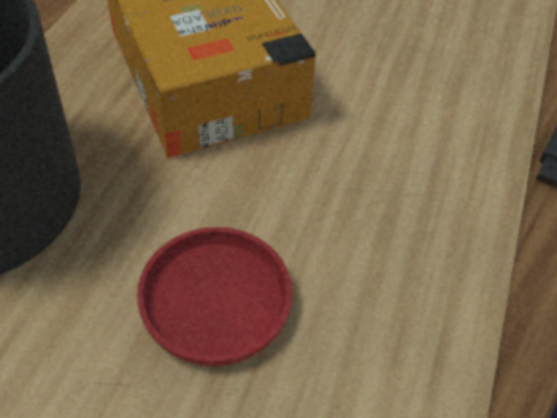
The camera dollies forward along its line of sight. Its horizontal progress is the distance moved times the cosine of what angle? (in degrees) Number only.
51
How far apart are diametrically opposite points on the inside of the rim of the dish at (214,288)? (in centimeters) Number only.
5.1
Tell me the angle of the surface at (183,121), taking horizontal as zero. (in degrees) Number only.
90
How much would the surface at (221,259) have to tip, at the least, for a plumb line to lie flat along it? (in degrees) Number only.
90
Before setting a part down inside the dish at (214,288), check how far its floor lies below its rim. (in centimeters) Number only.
0.7
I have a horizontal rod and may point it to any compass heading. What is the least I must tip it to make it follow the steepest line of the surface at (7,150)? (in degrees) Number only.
90
